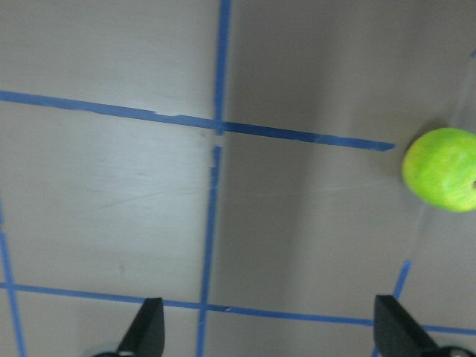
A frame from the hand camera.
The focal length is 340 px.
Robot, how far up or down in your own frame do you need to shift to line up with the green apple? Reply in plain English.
From the hand camera's perspective, the green apple is offset from the gripper centerline by 2.0 inches up.
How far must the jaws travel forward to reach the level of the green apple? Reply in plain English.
Looking down the gripper's axis, the fingertips are behind the green apple by 6.6 inches.
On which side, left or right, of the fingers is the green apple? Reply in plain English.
To reach the green apple, the hand has to go right.
